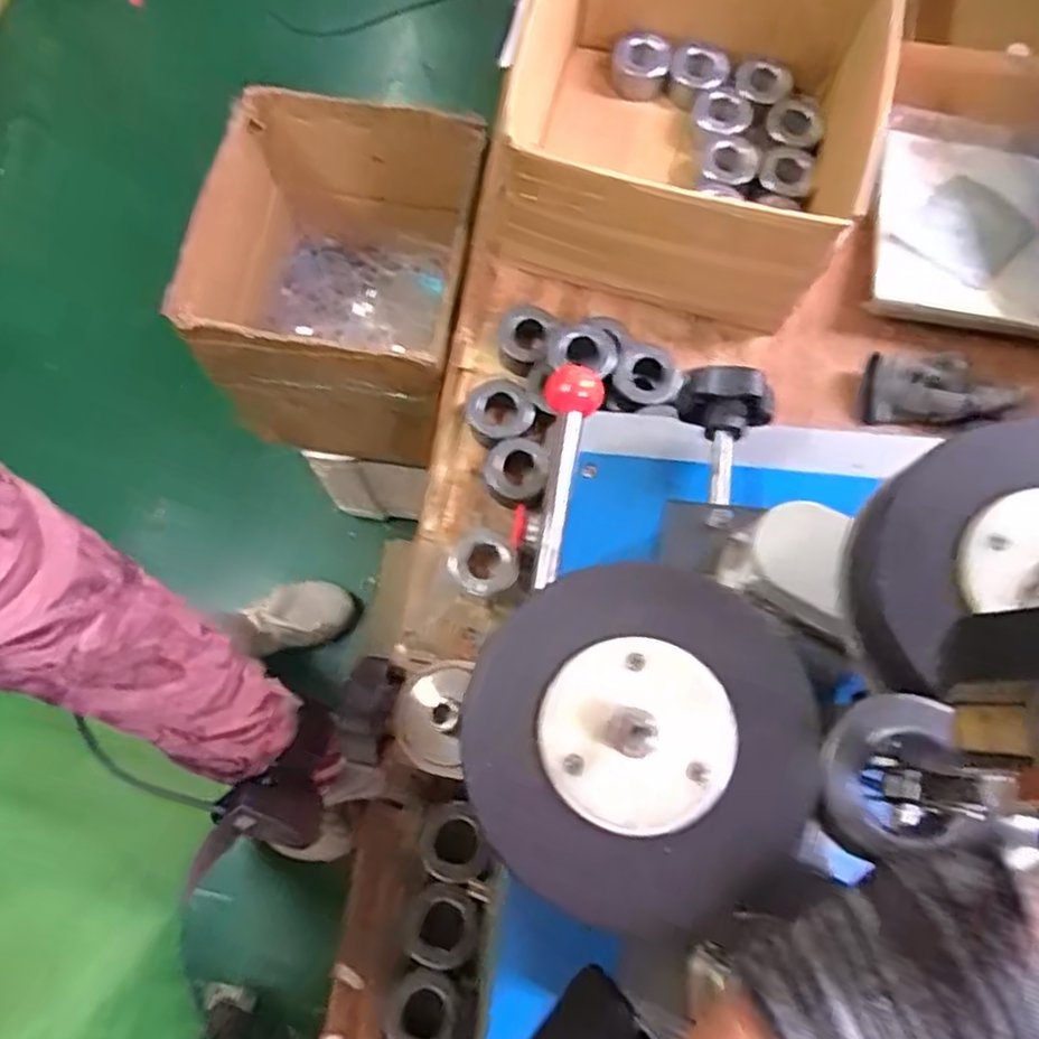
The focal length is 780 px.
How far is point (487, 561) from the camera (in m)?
0.697
